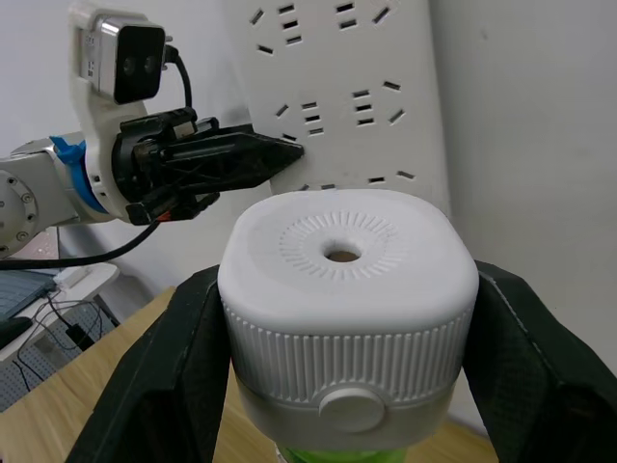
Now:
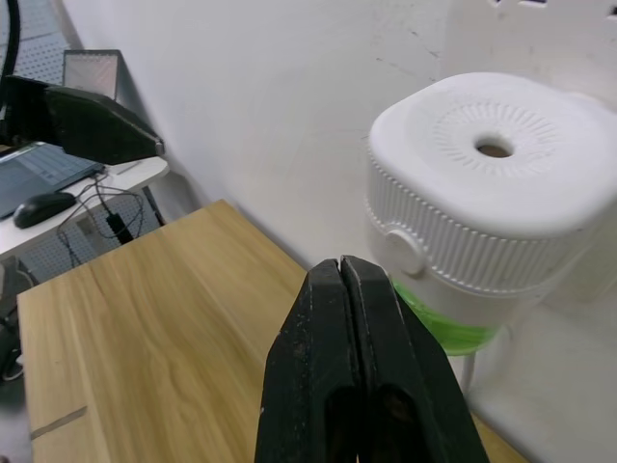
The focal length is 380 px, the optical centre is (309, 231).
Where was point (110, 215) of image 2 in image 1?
[69, 327]
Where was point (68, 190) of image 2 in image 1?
[22, 314]
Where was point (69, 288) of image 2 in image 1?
[43, 399]
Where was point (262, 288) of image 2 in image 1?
hidden
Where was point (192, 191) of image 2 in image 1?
[144, 287]
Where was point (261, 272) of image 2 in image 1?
hidden
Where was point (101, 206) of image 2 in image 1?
[59, 321]
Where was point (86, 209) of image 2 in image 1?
[44, 327]
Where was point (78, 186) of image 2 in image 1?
[31, 308]
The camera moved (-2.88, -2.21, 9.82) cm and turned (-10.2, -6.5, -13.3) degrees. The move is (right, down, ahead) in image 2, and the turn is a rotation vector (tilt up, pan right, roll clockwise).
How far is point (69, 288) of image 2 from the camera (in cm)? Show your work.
In image 1: (43, 399)
Lens distortion: small
Corrected for the turn = (43, 399) rotated by (10.2, 6.5, 13.3) degrees = (92, 263)
Shift in y = 263 − 288 = -25 px
Pixels from centre = 263 − 231 = 32 px
Depth = (focal length × move down − pixels from centre × move ahead) ÷ shift = (380 × (-2.21) − 32 × 9.82) ÷ (-25) = (-839.8 − 314.24) ÷ (-25) = -1154.04 ÷ (-25) = 46.2 cm
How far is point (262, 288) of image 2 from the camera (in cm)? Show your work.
In image 1: hidden, so can't triangulate
Depth ≈ 41.4 cm
